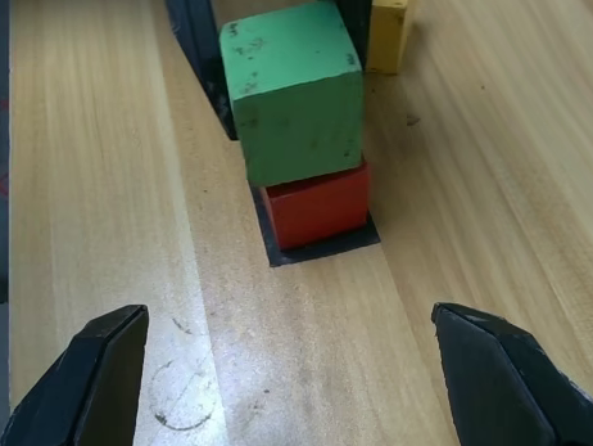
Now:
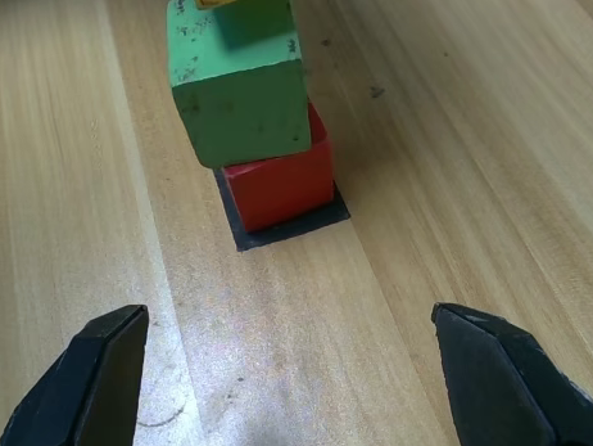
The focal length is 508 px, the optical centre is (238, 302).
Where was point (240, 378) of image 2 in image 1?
[266, 390]
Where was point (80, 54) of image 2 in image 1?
[124, 61]
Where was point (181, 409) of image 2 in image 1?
[209, 415]
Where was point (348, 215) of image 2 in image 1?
[378, 239]
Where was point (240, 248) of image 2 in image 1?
[272, 264]
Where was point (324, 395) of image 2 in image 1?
[346, 412]
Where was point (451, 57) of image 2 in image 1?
[487, 90]
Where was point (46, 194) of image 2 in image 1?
[87, 197]
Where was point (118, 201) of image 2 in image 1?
[156, 209]
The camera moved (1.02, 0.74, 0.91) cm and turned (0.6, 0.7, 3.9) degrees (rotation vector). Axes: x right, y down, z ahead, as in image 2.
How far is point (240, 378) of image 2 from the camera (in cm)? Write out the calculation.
In image 1: (266, 390)
Lens distortion: small
Corrected for the turn = (266, 390) rotated by (-0.6, -0.7, -3.9) degrees = (266, 394)
Parallax in x = 266 - 240 = 26 px
Pixels from centre = 266 - 238 = 28 px
Depth = (focal length · move right - pixels from centre · move ahead) / parallax = (508 · 1.02 - 28 · 0.91) / 26 = (518.16 - 25.48) / 26 = 492.68 / 26 = 18.9 cm
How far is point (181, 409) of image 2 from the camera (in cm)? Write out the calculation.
In image 1: (209, 415)
Lens distortion: small
Corrected for the turn = (209, 415) rotated by (-0.6, -0.7, -3.9) degrees = (211, 423)
Parallax in x = 211 - 181 = 30 px
Pixels from centre = 211 - 238 = -27 px
Depth = (focal length · move right - pixels from centre · move ahead) / parallax = (508 · 1.02 - (-27) · 0.91) / 30 = (518.16 - (-24.57)) / 30 = 542.73 / 30 = 18.1 cm
